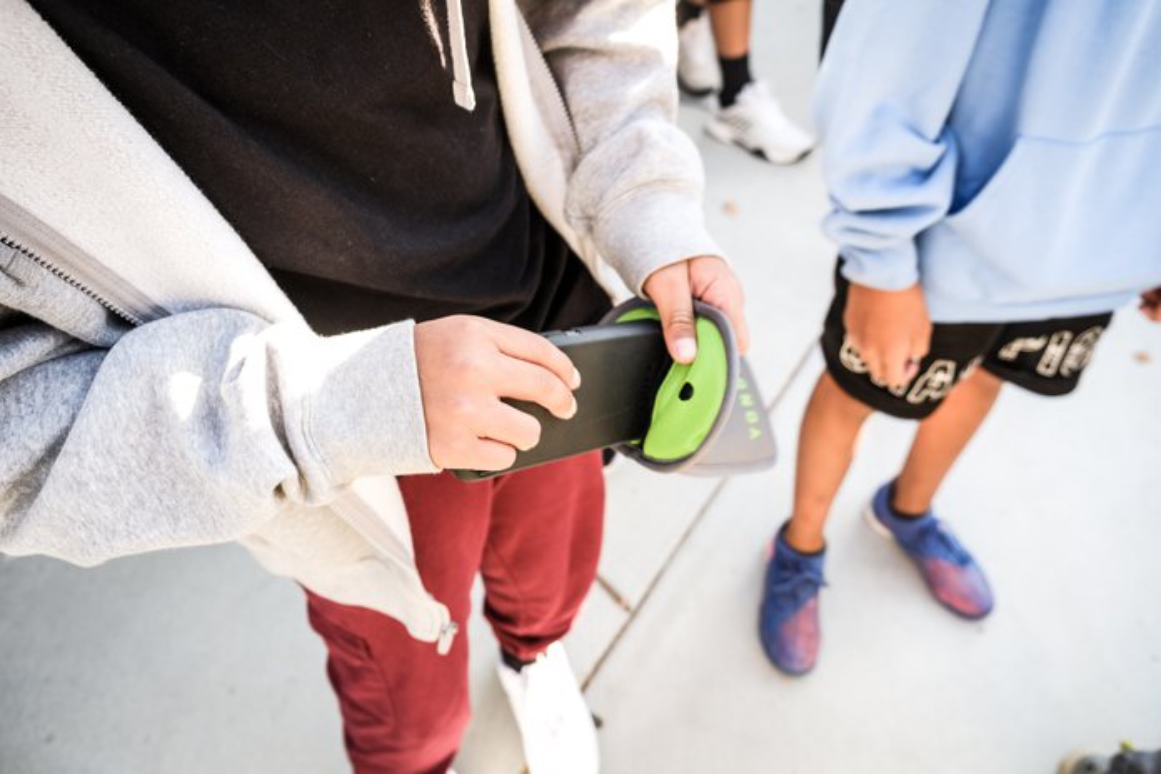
Can you tell how far the surface at [931, 279] is from the camera? (in inches) Just the number. 29.4
Verify: the white sneaker @ [759, 127] has smaller depth from the camera than the blue sneaker @ [791, 608]. Answer yes or no. no
Under 30 inches from the camera, the surface at [256, 351]? Answer yes or no. yes
Estimate, in the real 3D scene, the distance from the white sneaker @ [759, 127] to the blue sneaker @ [791, 608]. (in inches) Just the number. 38.5
Distance of the surface at [1118, 217] from the lens? (in inches) Just the number. 27.3
